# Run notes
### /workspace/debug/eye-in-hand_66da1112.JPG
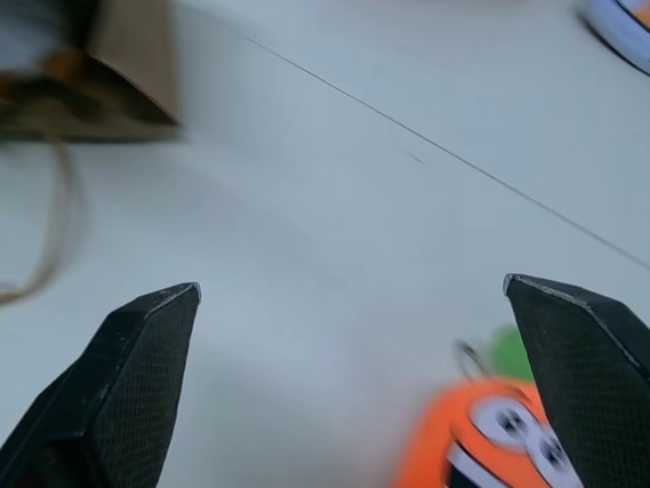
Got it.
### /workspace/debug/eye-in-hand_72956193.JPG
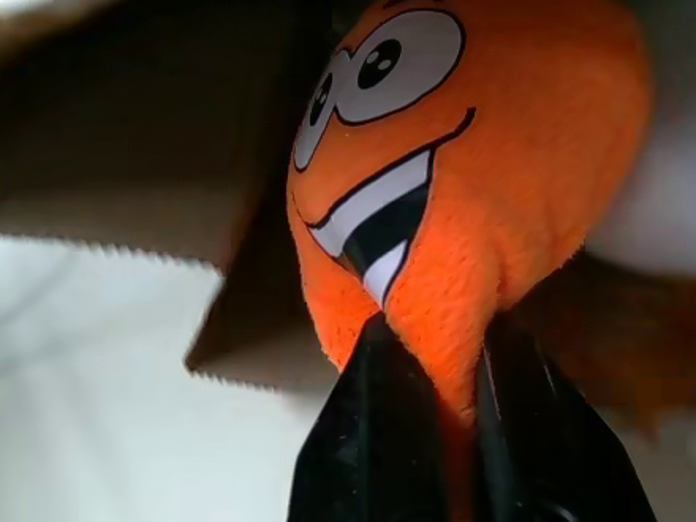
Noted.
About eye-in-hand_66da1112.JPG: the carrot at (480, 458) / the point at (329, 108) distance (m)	0.22
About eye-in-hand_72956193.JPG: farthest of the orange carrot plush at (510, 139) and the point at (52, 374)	point at (52, 374)
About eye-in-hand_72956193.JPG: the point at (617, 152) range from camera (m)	0.08
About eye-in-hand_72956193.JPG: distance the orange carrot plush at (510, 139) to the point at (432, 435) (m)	0.04
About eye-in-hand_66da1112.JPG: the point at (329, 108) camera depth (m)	0.29
